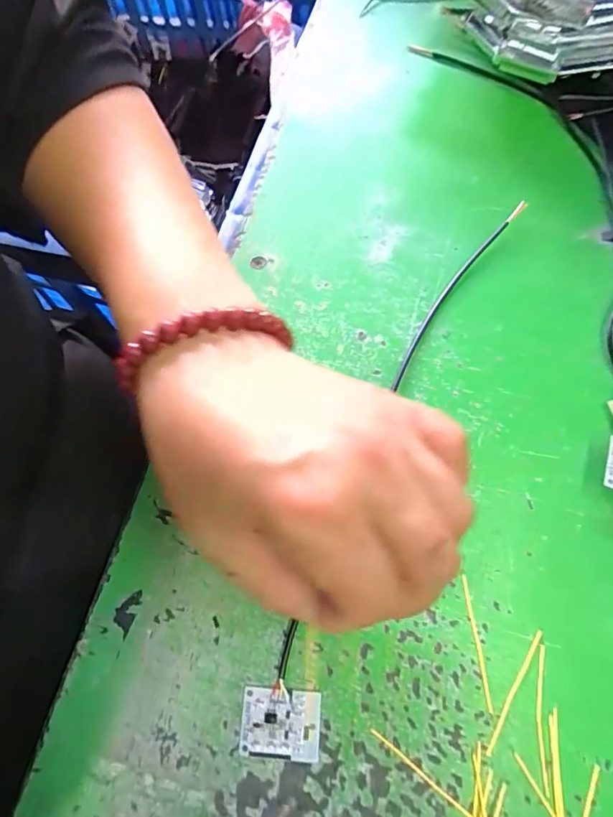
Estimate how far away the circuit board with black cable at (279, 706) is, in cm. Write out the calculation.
Edges: (519, 204), (307, 764)
Physical span: about 29.8 cm
Span in the image = sqrt((519 - 307)^2 + (764 - 204)^2) = 599 px
Focal length: about 500 px
Depth = focal length * physical span / span in the image = 500 * 29.8 / 599 = 24.9 cm
